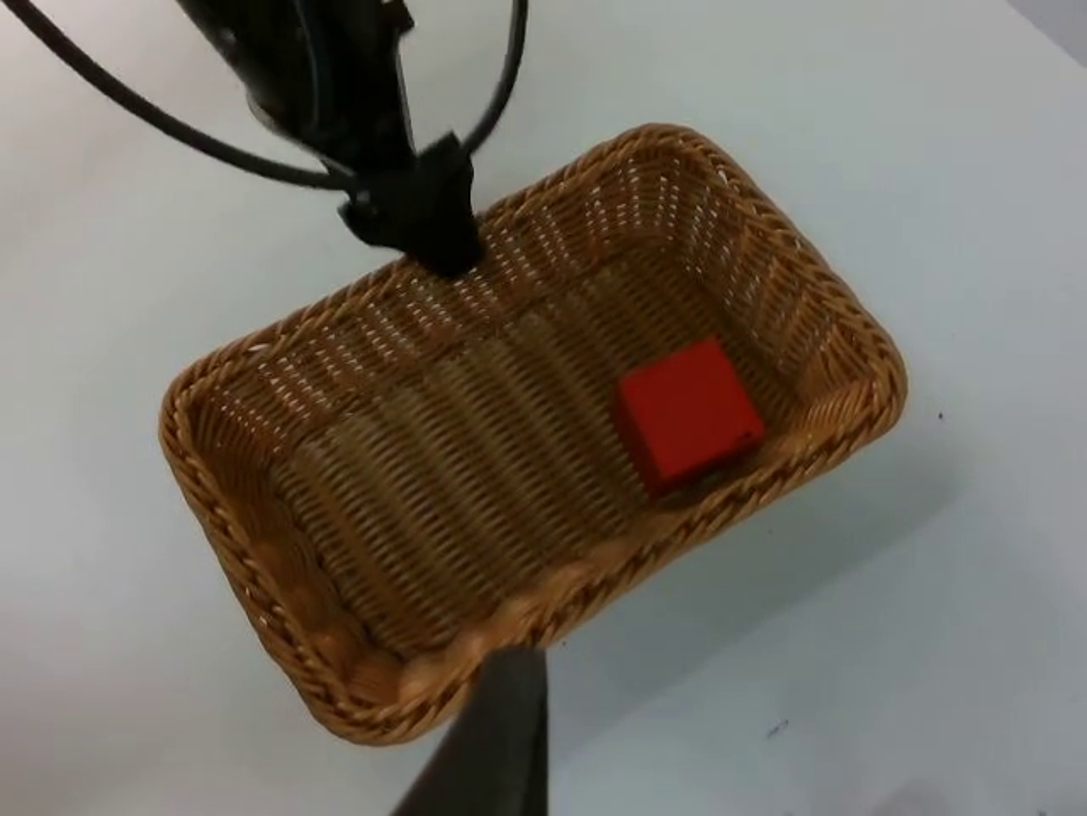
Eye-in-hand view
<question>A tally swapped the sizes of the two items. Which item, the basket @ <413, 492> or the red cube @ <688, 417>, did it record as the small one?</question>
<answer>The basket</answer>
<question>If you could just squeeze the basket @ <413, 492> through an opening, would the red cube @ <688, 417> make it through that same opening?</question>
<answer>Yes</answer>
